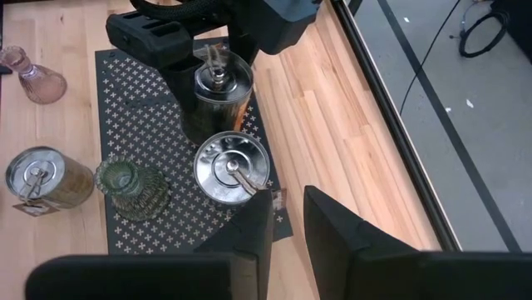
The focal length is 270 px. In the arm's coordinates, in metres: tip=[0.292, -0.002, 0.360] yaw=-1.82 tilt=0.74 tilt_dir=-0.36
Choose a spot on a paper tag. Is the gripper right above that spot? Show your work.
Paper tag: at (39, 208)
Going straight down, the gripper lands at: (247, 242)
Gap right in the image ≈ -0.308 m
Gap up in the image ≈ 0.039 m
Image right, in the arm's axes = (cos(yaw), sin(yaw)) = (cos(-1.82), sin(-1.82)) = (-0.247, -0.969)
Image up, in the arm's axes = (-sin(yaw), cos(yaw)) = (0.969, -0.247)
Move = gap right × image right + gap up × image up = -0.308 × (-0.247, -0.969) + 0.039 × (0.969, -0.247) = (0.114, 0.289) m
Goal = tip + move = (0.292, -0.002) + (0.114, 0.289) = (0.406, 0.287) m
Distance to move = √(0.114² + 0.289²) = 0.311 m
Lined up (within 0.02 m)? 0.311 ≥ 0.02, so no
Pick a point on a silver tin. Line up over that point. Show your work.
Silver tin: at (231, 148)
Going straight down, the gripper lands at: (247, 242)
Gap right in the image ≈ -0.029 m
Gap up in the image ≈ 0.081 m
Image right, in the arm's axes = (cos(yaw), sin(yaw)) = (cos(-1.82), sin(-1.82)) = (-0.247, -0.969)
Image up, in the arm's axes = (-sin(yaw), cos(yaw)) = (0.969, -0.247)
Move = gap right × image right + gap up × image up = -0.029 × (-0.247, -0.969) + 0.081 × (0.969, -0.247) = (0.086, 0.008) m
Goal = tip + move = (0.292, -0.002) + (0.086, 0.008) = (0.378, 0.006) m
Distance to move = √(0.086² + 0.008²) = 0.086 m
Lined up before moving (within 0.02 m)? 0.086 ≥ 0.02, so no
